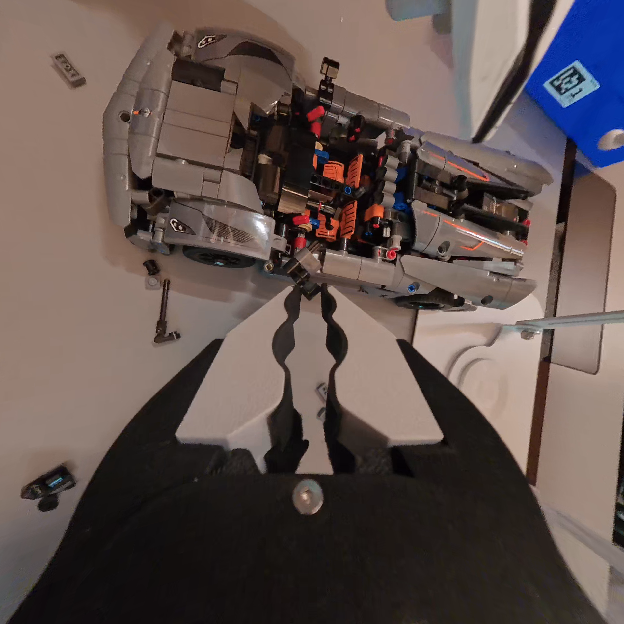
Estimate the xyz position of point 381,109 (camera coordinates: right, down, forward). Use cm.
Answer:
(4.6, -13.3, 17.5)

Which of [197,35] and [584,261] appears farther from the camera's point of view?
[584,261]

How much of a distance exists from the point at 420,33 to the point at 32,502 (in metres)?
0.464

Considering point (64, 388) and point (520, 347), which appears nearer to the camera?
point (64, 388)

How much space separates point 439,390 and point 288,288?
0.249ft

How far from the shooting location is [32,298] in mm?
150

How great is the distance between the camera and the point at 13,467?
144 mm

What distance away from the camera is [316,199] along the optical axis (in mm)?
165

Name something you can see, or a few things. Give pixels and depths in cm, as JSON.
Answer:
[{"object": "black axle", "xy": [163, 312], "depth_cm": 16.8}]

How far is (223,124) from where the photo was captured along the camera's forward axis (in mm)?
137

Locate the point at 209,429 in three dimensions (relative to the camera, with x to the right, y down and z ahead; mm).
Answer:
(-25, 29, 65)

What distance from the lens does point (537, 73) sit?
0.281 meters

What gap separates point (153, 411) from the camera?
6.9 cm

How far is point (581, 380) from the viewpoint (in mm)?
322

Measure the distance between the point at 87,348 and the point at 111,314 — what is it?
23mm

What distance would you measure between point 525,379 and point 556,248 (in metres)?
0.166

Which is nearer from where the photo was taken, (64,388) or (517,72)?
(517,72)

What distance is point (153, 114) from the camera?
0.132m
